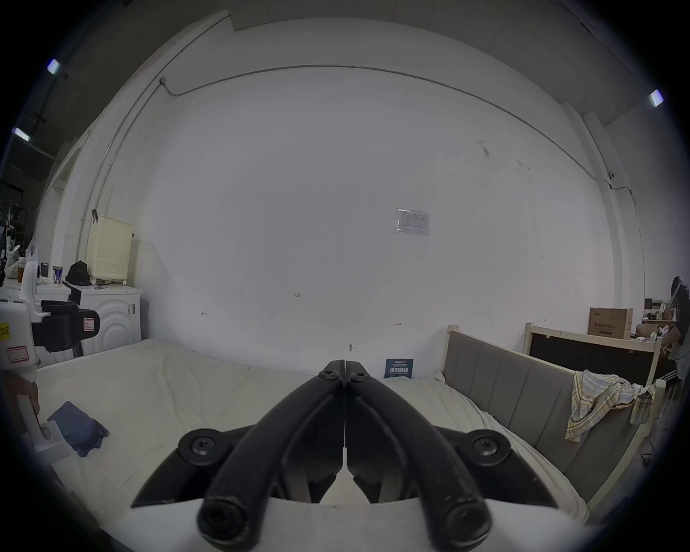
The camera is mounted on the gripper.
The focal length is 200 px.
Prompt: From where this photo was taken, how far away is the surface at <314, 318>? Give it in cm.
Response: Close to 116.3 cm.

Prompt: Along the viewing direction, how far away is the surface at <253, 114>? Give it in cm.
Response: It's about 123.1 cm away.

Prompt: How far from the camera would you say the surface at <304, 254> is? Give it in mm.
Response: Approximately 1186 mm.

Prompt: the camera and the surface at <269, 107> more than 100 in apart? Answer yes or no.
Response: No.

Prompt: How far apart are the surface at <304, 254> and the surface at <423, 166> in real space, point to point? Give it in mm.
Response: I'd say 1021 mm.

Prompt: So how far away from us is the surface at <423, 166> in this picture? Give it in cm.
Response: Looks like 124.7 cm.

